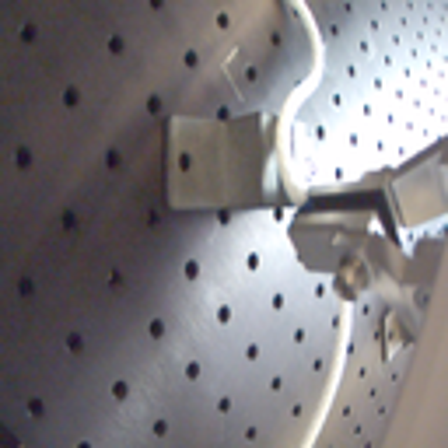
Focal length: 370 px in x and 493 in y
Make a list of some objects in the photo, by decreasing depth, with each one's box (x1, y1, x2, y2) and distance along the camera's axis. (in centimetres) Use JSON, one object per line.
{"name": "metal bracket", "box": [382, 308, 413, 364], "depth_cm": 26.2}
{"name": "metal bracket", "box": [164, 112, 287, 210], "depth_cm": 15.7}
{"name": "perforated metal panel", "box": [0, 0, 448, 448], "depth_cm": 14.0}

